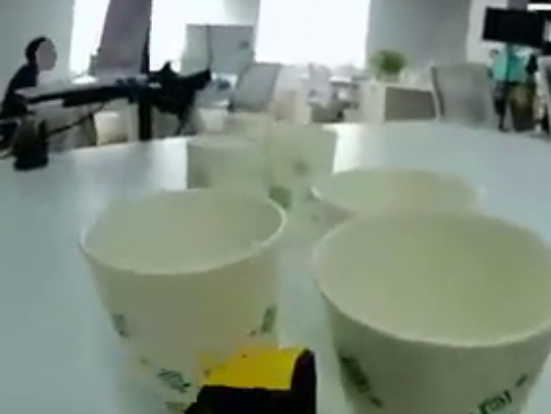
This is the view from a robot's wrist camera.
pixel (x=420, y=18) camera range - 17.4 ft
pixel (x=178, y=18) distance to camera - 14.4 ft
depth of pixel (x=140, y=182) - 1.7 ft
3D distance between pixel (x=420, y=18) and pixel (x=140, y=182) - 19.3 ft
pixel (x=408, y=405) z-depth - 0.3 ft
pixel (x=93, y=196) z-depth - 1.6 ft
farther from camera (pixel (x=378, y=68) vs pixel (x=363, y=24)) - pixel (x=363, y=24)
